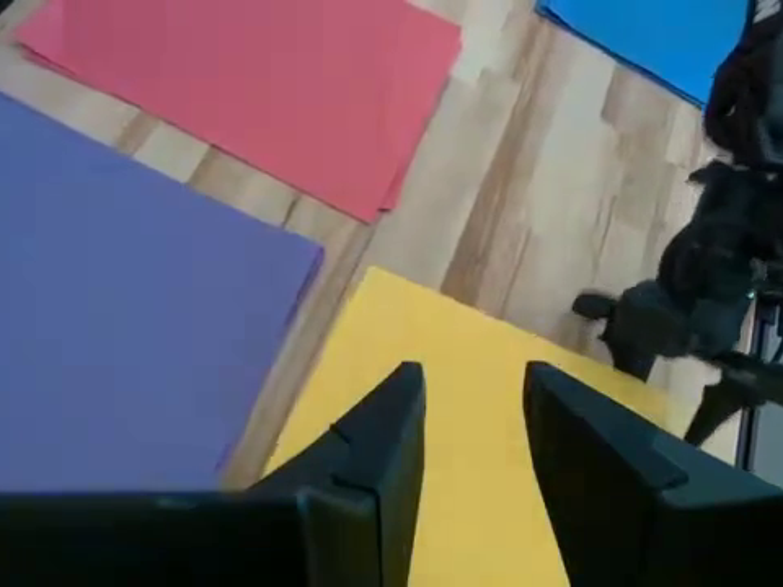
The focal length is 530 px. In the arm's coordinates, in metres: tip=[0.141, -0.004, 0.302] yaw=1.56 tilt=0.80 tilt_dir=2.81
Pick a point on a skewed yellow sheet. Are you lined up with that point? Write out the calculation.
Skewed yellow sheet: at (483, 545)
Where the gripper would land if lowered straight down: (317, 482)
Error right in the image ≈ 0.127 m
Error up in the image ≈ -0.043 m
Image right, in the arm's axes = (cos(yaw), sin(yaw)) = (cos(1.56), sin(1.56)) = (0.011, 1.000)
Image up, in the arm's axes = (-sin(yaw), cos(yaw)) = (-1.000, 0.011)
Move = error right × image right + error up × image up = 0.127 × (0.011, 1.000) + (-0.043) × (-1.000, 0.011) = (0.044, 0.127) m
New position = tip + move = (0.141, -0.004) + (0.044, 0.127) = (0.185, 0.123) m
Length of the move = √(0.044² + 0.127²) = 0.134 m
Lined up (within 0.02 m)? 0.134 ≥ 0.02, so no
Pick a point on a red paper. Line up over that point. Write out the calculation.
Red paper: at (299, 80)
Where the gripper would land if lowered straight down: (317, 482)
Error right in the image ≈ -0.048 m
Error up in the image ≈ 0.340 m
Image right, in the arm's axes = (cos(yaw), sin(yaw)) = (cos(1.56), sin(1.56)) = (0.011, 1.000)
Image up, in the arm's axes = (-sin(yaw), cos(yaw)) = (-1.000, 0.011)
Move = error right × image right + error up × image up = -0.048 × (0.011, 1.000) + 0.340 × (-1.000, 0.011) = (-0.341, -0.044) m
New position = tip + move = (0.141, -0.004) + (-0.341, -0.044) = (-0.200, -0.048) m
Length of the move = √((-0.341)² + (-0.044)²) = 0.344 m
Lined up before the move (within 0.02 m)? 0.344 ≥ 0.02, so no
